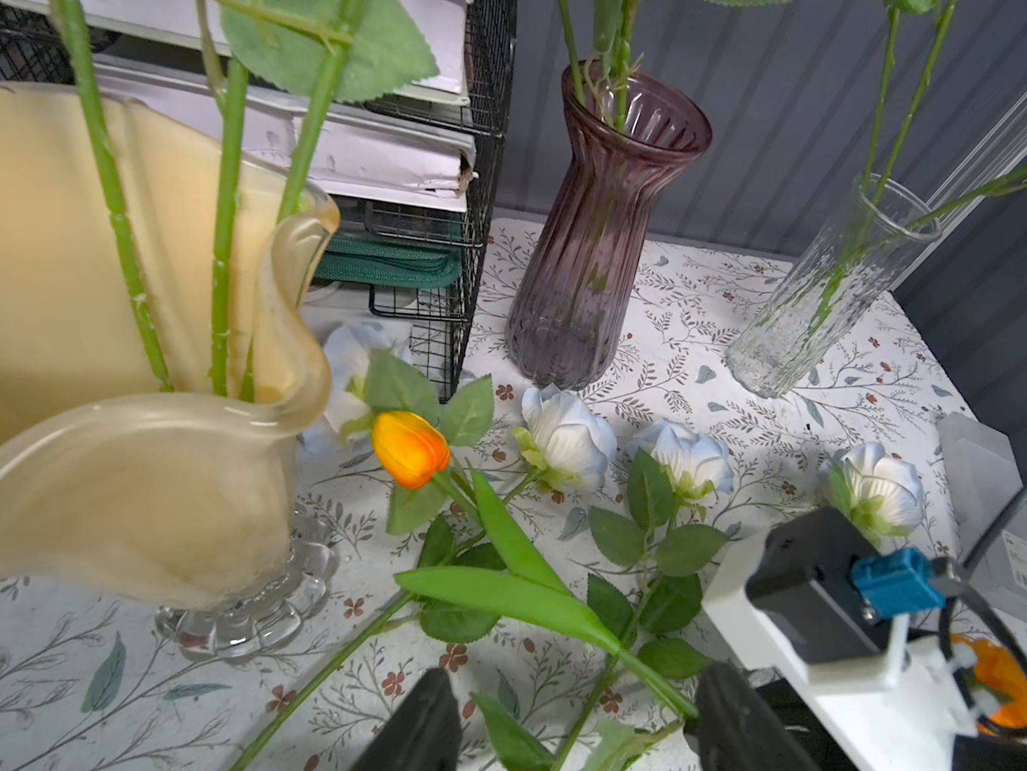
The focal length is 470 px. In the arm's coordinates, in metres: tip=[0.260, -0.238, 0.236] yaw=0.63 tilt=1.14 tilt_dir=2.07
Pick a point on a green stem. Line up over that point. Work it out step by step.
Green stem: at (99, 135)
Where the gripper would land: (462, 764)
Offset right in the image ≈ -0.141 m
Offset up in the image ≈ 0.122 m
Image right, in the arm's axes = (cos(yaw), sin(yaw)) = (cos(0.63), sin(0.63)) = (0.808, 0.589)
Image up, in the arm's axes = (-sin(yaw), cos(yaw)) = (-0.589, 0.808)
Move = offset right × image right + offset up × image up = -0.141 × (0.808, 0.589) + 0.122 × (-0.589, 0.808) = (-0.186, 0.016) m
New position = tip + move = (0.260, -0.238) + (-0.186, 0.016) = (0.074, -0.222) m
Distance to move = √((-0.186)² + 0.016²) = 0.187 m
Lined up already (within 0.02 m)? 0.187 ≥ 0.02, so no
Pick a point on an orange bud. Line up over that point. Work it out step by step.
Orange bud: at (407, 469)
Where the gripper would land: (462, 764)
Offset right in the image ≈ -0.055 m
Offset up in the image ≈ 0.114 m
Image right, in the arm's axes = (cos(yaw), sin(yaw)) = (cos(0.63), sin(0.63)) = (0.808, 0.589)
Image up, in the arm's axes = (-sin(yaw), cos(yaw)) = (-0.589, 0.808)
Move = offset right × image right + offset up × image up = -0.055 × (0.808, 0.589) + 0.114 × (-0.589, 0.808) = (-0.112, 0.060) m
New position = tip + move = (0.260, -0.238) + (-0.112, 0.060) = (0.148, -0.178) m
Distance to move = √((-0.112)² + 0.060²) = 0.127 m
Lined up already (within 0.02 m)? 0.127 ≥ 0.02, so no
